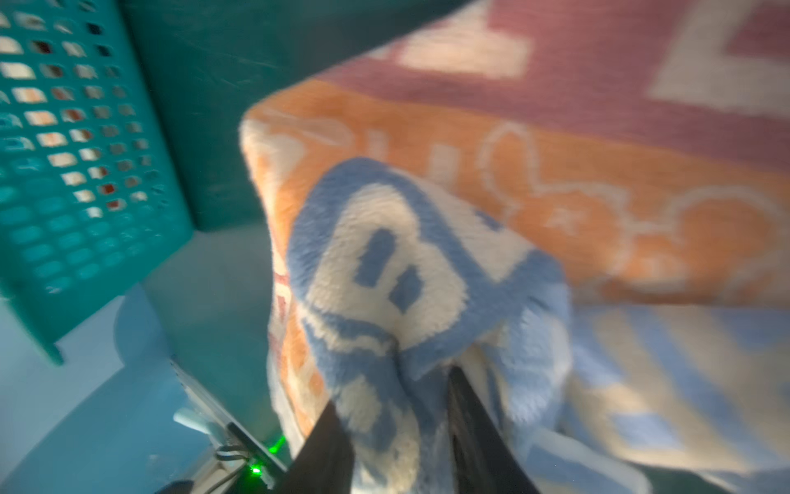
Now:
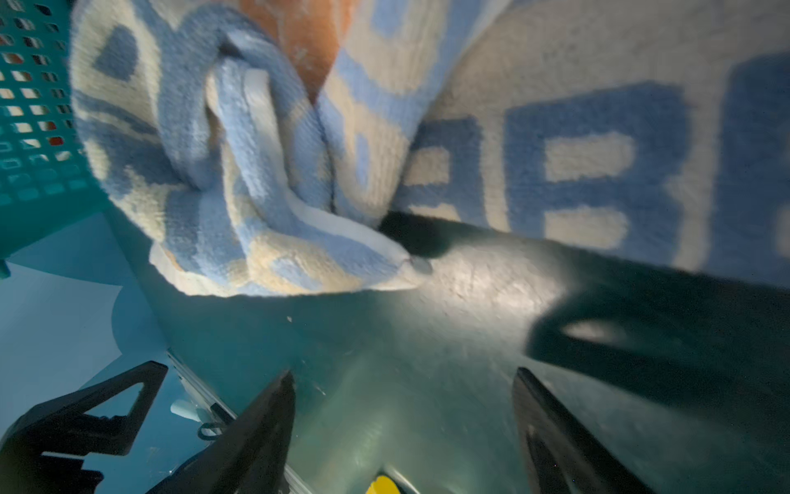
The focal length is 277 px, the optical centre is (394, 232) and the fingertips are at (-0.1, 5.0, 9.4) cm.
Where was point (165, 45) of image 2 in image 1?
[482, 299]
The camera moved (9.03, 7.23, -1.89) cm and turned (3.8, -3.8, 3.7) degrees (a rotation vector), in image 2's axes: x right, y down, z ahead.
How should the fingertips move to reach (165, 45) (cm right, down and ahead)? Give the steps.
Match in image 1: (482, 299)
Lens distortion: small
Without the rotation = (482, 299) rotated by (-3.8, 3.8, -3.7) degrees = (509, 314)
Shift in x = 509 - 165 = 344 px
Pixels from centre = 509 - 394 = 115 px
Depth = (focal length * move right - pixels from centre * move ahead) / shift = (277 * 9.03 - 115 * (-1.89)) / 344 = (2501.31 - (-217.35)) / 344 = 2718.66 / 344 = 7.9 cm
Right of the camera ~ -6.6 cm
Down from the camera ~ -5.0 cm
From the fingertips = (right, down, depth) - fingertips = (-6.6, -5.0, 7.9) - (-0.1, 5.0, 9.4) = (-6.5, -10.0, -1.5) cm
Is that point where the fingertips would close? no
